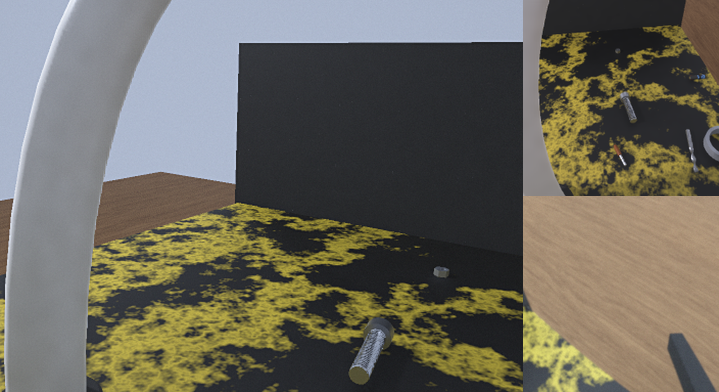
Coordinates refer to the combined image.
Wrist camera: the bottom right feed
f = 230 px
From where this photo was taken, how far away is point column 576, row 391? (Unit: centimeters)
39.1 centimeters, roughly.
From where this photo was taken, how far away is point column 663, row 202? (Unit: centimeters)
263.7 centimeters, roughly.
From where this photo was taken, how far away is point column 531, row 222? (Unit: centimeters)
226.3 centimeters, roughly.
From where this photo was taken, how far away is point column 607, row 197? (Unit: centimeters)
263.0 centimeters, roughly.
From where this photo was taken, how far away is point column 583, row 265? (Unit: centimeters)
188.8 centimeters, roughly.
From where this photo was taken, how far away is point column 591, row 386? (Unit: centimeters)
40.0 centimeters, roughly.
